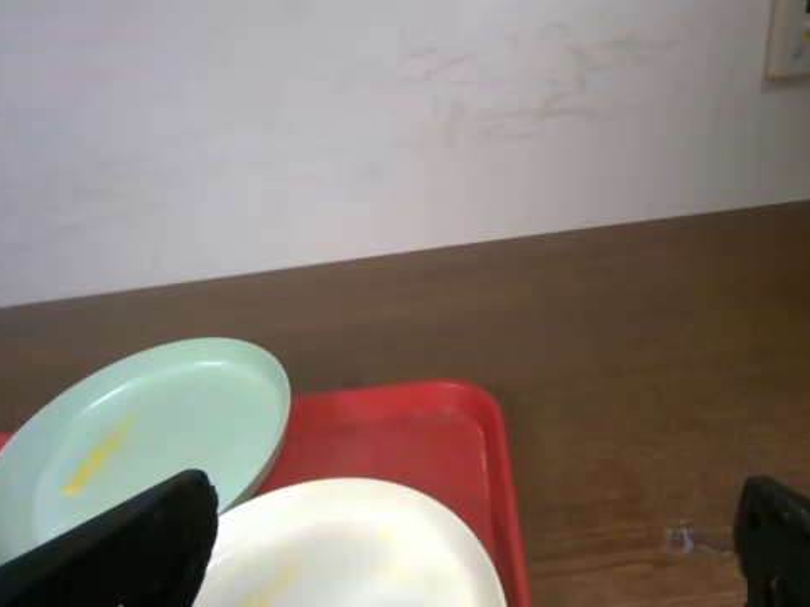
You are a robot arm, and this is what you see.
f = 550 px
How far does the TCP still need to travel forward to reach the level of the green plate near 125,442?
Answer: Around 0.221 metres to go.
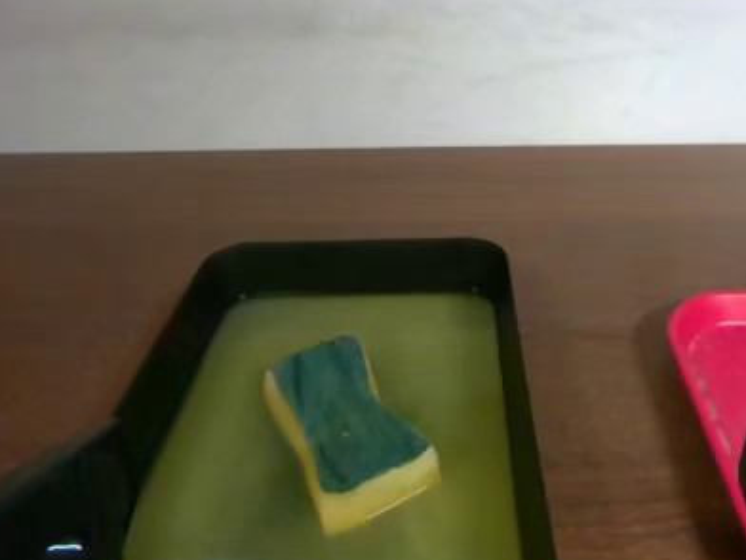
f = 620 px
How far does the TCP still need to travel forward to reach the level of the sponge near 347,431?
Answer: Around 0.138 metres to go.
